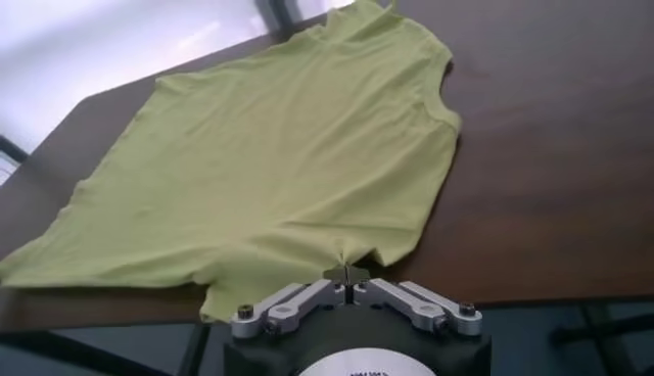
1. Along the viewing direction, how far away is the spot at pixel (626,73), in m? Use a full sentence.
Along the camera's viewing axis, the spot at pixel (626,73) is 0.344 m out.
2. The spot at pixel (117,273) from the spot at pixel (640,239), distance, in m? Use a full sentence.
The spot at pixel (117,273) and the spot at pixel (640,239) are 0.496 m apart.
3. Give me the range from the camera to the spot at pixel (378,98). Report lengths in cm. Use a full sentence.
The depth of the spot at pixel (378,98) is 46.0 cm.
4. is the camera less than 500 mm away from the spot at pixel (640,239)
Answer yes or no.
yes
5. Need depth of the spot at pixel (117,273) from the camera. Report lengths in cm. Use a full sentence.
The distance between the lens and the spot at pixel (117,273) is 38.9 cm.
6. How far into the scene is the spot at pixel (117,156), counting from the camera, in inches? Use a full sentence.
The estimated depth of the spot at pixel (117,156) from the camera is 24.4 in.
